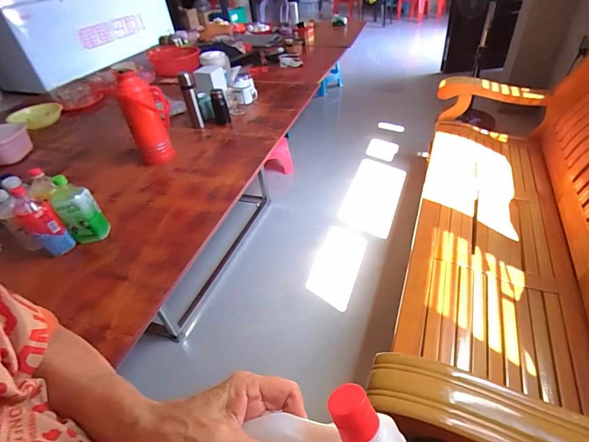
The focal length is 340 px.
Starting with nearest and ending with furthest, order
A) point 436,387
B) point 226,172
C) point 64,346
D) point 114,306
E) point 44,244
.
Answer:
point 64,346, point 436,387, point 114,306, point 44,244, point 226,172

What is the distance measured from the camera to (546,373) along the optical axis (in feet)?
2.76

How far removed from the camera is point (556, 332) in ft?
3.04

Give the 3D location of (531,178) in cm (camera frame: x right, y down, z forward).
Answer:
(107.7, -19.2, 145.6)

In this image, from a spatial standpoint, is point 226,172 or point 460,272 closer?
point 460,272

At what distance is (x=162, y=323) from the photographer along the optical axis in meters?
1.36

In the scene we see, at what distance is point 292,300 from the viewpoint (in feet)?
4.81

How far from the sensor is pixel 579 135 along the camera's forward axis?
1.32 metres

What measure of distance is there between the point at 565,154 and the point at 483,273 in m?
0.74

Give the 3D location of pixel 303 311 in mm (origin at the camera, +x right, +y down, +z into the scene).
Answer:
(43, 384, 1429)

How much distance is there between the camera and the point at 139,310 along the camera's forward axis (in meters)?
0.88

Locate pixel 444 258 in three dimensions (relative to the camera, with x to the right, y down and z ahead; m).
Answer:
(0.521, 0.129, 1.129)

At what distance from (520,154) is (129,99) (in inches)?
69.66

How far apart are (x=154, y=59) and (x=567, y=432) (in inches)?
104.39

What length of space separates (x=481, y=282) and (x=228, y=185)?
0.93 m

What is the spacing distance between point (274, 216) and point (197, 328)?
69.6 cm

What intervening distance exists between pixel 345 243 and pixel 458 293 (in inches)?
28.19

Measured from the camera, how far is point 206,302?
4.855 ft

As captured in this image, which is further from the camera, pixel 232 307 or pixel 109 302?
pixel 232 307

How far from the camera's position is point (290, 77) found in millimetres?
2175

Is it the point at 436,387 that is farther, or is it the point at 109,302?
the point at 109,302

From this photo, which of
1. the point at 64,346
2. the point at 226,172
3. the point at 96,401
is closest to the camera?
the point at 96,401

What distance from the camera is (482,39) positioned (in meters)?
2.20
